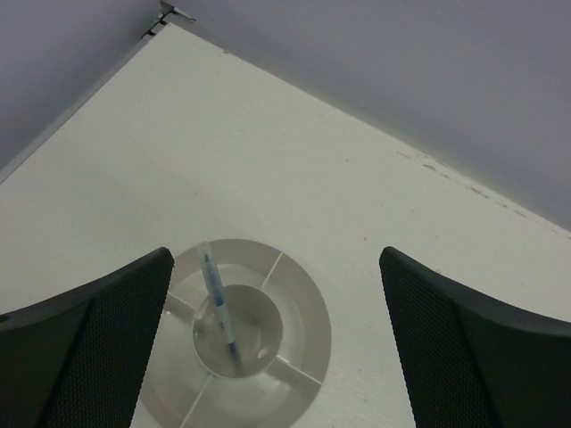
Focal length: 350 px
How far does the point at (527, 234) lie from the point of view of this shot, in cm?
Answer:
47
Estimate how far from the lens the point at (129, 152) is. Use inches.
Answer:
15
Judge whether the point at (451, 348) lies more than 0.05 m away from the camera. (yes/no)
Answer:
yes
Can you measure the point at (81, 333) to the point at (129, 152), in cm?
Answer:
35
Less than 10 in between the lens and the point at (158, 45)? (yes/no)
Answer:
no
